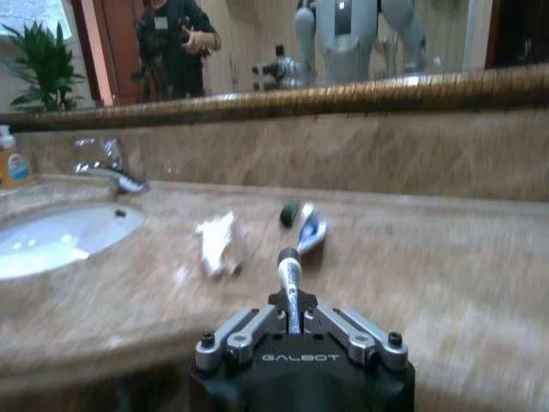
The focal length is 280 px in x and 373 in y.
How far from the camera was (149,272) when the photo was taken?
1.430 ft

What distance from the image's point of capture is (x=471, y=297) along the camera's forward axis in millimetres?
326

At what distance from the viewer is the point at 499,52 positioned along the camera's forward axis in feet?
4.267

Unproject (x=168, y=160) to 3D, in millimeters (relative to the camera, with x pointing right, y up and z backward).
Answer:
(-316, 115, -818)

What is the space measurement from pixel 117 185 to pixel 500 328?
2.854 ft

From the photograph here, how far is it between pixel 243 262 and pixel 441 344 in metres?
0.271

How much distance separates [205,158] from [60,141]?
63.9cm

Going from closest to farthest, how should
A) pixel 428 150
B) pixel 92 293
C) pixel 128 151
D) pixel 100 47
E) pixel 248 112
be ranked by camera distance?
pixel 92 293
pixel 428 150
pixel 248 112
pixel 128 151
pixel 100 47

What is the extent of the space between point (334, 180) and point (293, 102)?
15.8cm

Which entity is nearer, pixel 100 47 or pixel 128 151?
pixel 128 151

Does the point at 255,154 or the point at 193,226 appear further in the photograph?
the point at 255,154

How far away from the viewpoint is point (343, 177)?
620mm

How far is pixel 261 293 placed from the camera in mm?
370

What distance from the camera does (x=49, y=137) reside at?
1023mm

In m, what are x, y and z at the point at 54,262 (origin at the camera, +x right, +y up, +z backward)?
(-0.404, -0.066, -0.506)

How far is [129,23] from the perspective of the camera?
2213mm

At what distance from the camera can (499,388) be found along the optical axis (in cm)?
23.7
